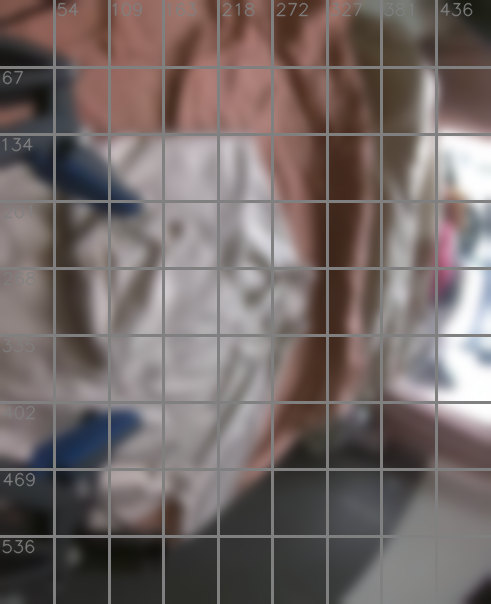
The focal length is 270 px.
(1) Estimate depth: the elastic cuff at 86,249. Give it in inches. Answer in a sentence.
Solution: The elastic cuff at 86,249 appears at a camera distance of 9.7 in.
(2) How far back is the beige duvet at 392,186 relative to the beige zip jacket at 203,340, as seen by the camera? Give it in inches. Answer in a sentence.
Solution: Measured from the camera, the beige duvet at 392,186 sits behind the beige zip jacket at 203,340 by 11.7 in.
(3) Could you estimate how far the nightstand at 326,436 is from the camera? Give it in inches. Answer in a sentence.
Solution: The distance between the lens and the nightstand at 326,436 is 57.9 in.
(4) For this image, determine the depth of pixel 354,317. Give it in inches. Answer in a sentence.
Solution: The depth of pixel 354,317 is 28.5 in.
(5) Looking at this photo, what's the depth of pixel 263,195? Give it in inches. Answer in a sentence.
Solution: Pixel 263,195 appears at a camera distance of 17.0 in.
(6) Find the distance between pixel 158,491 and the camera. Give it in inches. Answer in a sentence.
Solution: The estimated depth of pixel 158,491 from the camera is 16.9 in.
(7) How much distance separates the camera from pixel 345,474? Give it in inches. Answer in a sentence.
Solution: Pixel 345,474 lies at roughly 56.1 in from the camera.
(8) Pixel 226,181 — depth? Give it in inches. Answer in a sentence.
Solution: The depth of pixel 226,181 is 14.4 in.
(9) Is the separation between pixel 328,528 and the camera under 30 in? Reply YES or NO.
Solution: NO.
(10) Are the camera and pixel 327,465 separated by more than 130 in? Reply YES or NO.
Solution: NO.
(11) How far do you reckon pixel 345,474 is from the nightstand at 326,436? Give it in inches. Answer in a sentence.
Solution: In the real scene, pixel 345,474 and the nightstand at 326,436 are separated by 13.3 in, point to point.
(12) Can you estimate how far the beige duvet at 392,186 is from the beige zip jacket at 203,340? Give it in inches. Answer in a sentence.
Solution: Between the beige zip jacket at 203,340 and the beige duvet at 392,186, the distance is 29.7 in.
